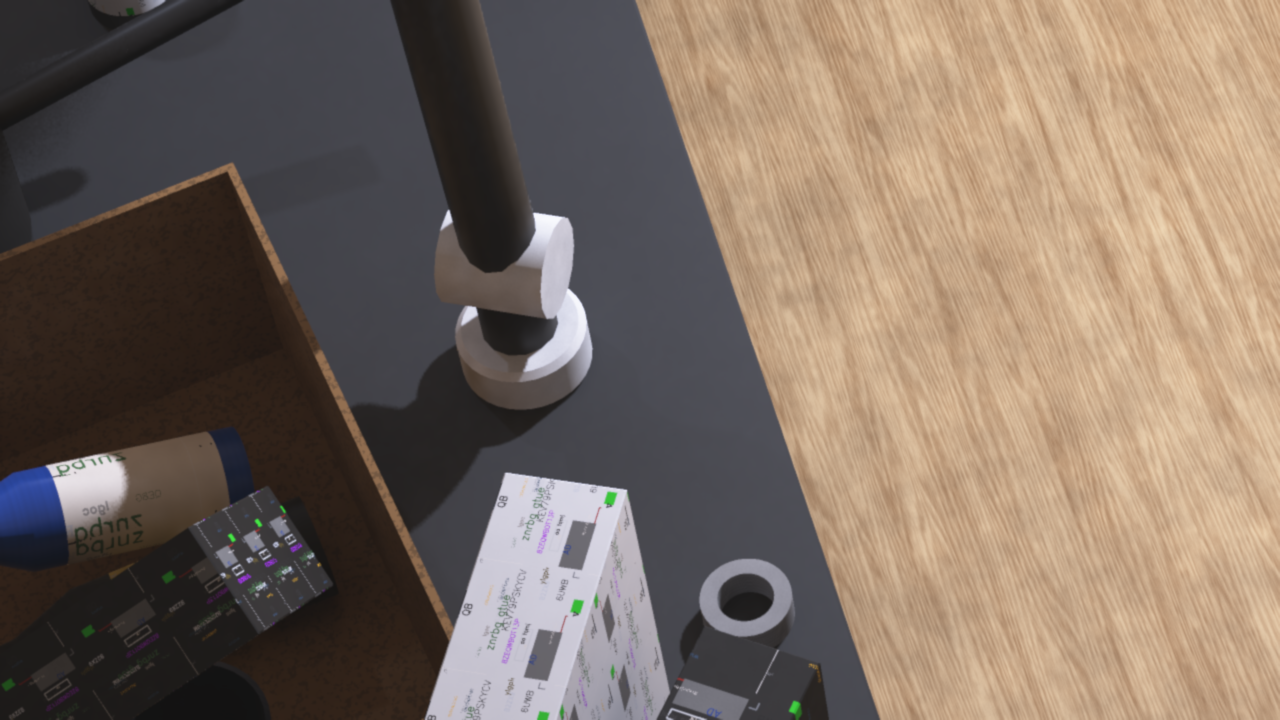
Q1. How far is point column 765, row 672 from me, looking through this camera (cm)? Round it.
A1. 202cm

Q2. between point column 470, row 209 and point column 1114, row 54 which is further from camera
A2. point column 1114, row 54

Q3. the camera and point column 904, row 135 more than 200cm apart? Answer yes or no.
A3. yes

